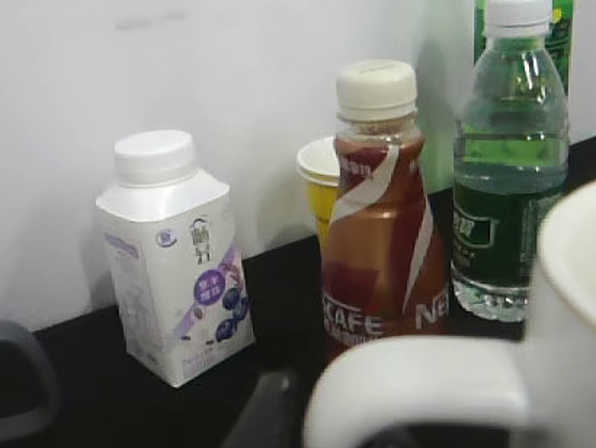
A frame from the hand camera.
<question>Planning a pinch grasp on the small carton at pixel <173, 264>: how wide is it (cm)? No need to be exact. Reply in plain English.</question>
<answer>The small carton at pixel <173, 264> measures 7 centimetres across.</answer>
<question>What is the maximum extent of the small carton at pixel <173, 264> (cm)? No need to be exact. Reply in plain English.</question>
<answer>At full length, the small carton at pixel <173, 264> measures close to 12 centimetres.</answer>
<question>Estimate the camera's range to the Nescafe bottle at pixel <381, 216>. Use cm. No need to be exact. Reply in plain English.</question>
<answer>Measured from the camera, the Nescafe bottle at pixel <381, 216> is 29 centimetres away.</answer>
<question>Distance, the small carton at pixel <173, 264> to the Nescafe bottle at pixel <381, 216> (cm)? No need to be exact. Reply in plain English.</question>
<answer>From the small carton at pixel <173, 264> to the Nescafe bottle at pixel <381, 216> it is 11 centimetres.</answer>
